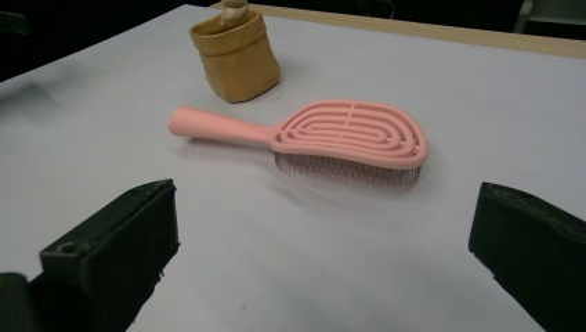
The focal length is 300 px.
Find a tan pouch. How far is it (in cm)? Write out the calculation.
Pixel: (235, 58)
Edges: (227, 28), (253, 96)
Size in the image = sqrt((253 - 227)**2 + (96 - 28)**2) = 73 px
True size ~ 7.5 cm
Distance from the camera = focal length * true size / size in the image = 300 * 7.5 / 73 = 30.8 cm
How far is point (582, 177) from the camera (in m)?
0.195
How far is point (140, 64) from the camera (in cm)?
46.9
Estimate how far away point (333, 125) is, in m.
0.232
